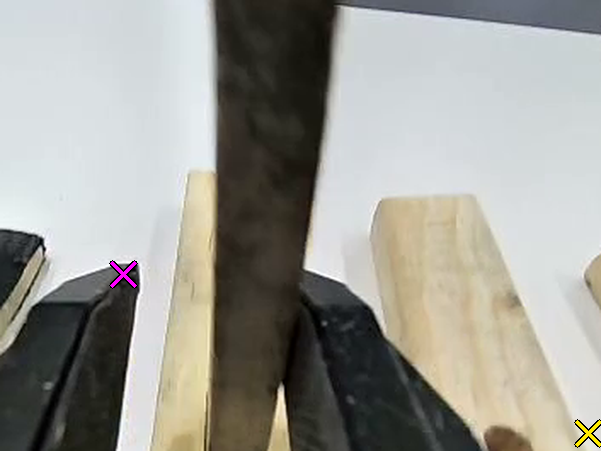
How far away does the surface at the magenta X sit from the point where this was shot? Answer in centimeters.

about 8.8cm

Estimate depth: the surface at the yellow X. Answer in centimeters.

about 16.1cm

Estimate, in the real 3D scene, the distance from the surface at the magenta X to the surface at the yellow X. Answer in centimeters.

about 14.4cm

